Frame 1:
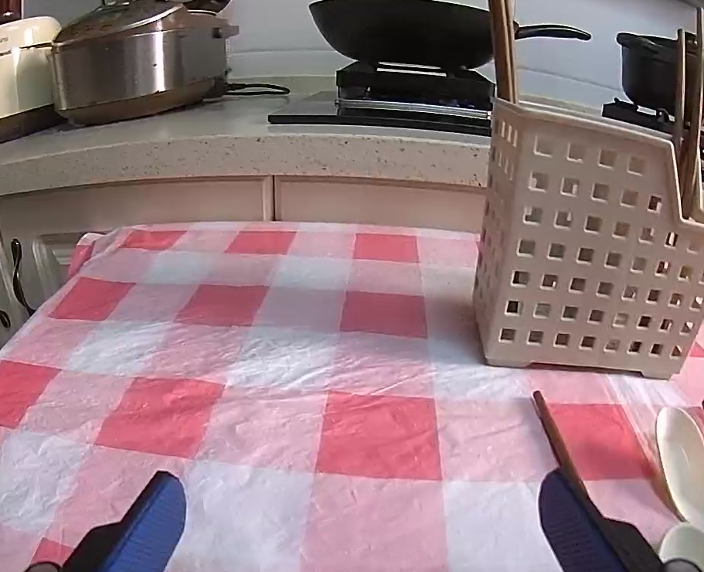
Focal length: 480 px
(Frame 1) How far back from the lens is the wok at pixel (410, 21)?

In camera coordinates, the wok at pixel (410, 21) has a depth of 54 centimetres.

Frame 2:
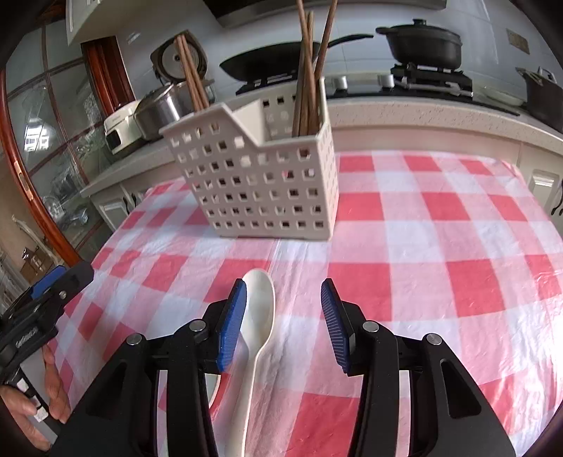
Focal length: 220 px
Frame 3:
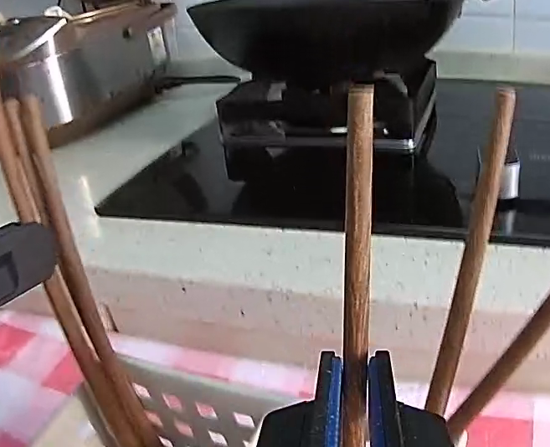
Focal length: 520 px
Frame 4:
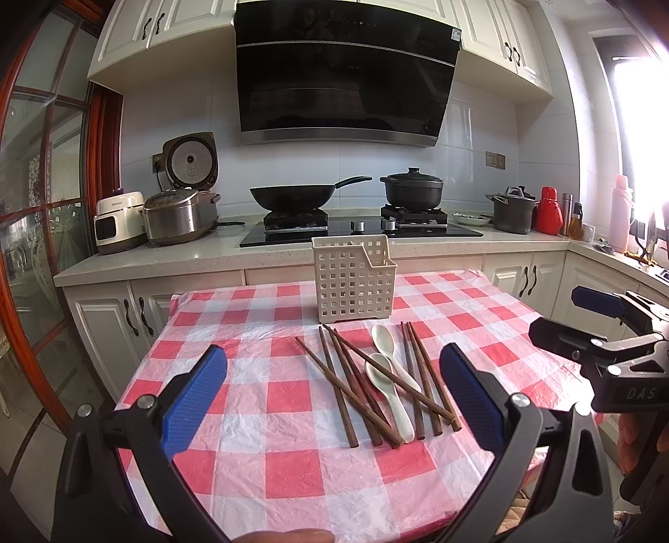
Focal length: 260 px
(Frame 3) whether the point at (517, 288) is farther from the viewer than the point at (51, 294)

yes

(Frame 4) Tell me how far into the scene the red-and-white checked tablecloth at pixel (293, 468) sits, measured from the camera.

The range from the camera to the red-and-white checked tablecloth at pixel (293, 468) is 20 centimetres.

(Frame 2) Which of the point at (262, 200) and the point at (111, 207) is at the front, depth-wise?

In the comparison between the point at (262, 200) and the point at (111, 207), the closer to the camera is the point at (262, 200).

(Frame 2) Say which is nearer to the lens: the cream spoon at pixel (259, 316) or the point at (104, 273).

Comparing the cream spoon at pixel (259, 316) with the point at (104, 273), the nearer to the camera is the cream spoon at pixel (259, 316).

